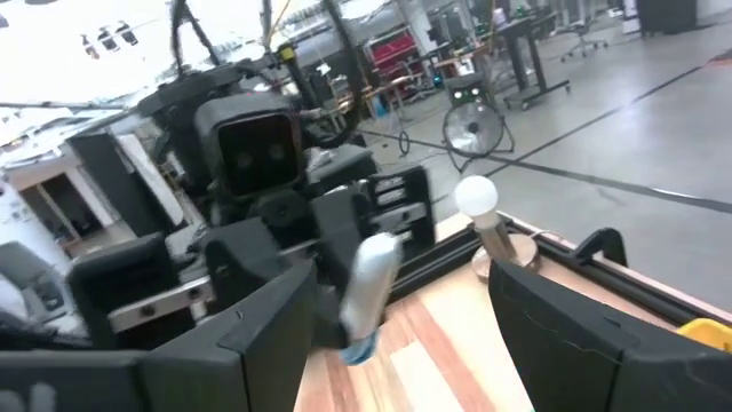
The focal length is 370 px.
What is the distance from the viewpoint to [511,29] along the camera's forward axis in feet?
13.84

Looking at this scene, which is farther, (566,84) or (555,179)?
(566,84)

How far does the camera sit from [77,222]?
3868 millimetres

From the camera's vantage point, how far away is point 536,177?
2748 mm

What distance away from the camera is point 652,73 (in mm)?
3690

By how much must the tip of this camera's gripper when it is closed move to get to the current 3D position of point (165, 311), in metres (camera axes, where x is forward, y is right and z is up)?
(0.062, -0.104, -0.030)

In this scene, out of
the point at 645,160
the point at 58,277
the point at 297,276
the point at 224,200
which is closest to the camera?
the point at 297,276

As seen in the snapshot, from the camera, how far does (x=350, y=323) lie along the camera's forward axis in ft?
0.41

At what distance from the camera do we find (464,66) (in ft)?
14.65

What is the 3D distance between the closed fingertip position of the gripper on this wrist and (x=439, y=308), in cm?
46.0

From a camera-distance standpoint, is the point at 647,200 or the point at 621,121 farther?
the point at 621,121

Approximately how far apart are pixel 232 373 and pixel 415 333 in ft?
1.60

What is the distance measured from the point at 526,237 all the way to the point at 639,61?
196.48 inches

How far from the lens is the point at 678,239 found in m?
1.64

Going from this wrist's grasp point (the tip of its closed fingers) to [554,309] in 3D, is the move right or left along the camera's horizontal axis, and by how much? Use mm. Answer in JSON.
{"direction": "right", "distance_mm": 27}

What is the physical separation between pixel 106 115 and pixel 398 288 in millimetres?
4333

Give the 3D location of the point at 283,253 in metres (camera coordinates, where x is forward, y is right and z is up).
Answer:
(0.191, -0.043, -0.023)

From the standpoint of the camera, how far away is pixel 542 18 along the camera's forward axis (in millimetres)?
4436

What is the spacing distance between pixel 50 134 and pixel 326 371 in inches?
176.75

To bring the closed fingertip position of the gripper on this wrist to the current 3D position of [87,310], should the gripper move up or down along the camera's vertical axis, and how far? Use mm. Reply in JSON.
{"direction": "down", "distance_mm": 25}

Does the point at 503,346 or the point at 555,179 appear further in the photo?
the point at 555,179

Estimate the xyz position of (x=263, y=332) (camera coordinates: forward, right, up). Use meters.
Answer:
(0.067, -0.019, -0.022)

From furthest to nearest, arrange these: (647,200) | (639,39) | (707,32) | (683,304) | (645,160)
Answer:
1. (639,39)
2. (707,32)
3. (645,160)
4. (647,200)
5. (683,304)

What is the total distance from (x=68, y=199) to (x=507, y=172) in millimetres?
4306

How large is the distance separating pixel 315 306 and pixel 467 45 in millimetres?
4962

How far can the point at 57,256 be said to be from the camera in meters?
3.33

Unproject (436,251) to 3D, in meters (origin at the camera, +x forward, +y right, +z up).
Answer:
(0.651, 0.121, -0.075)
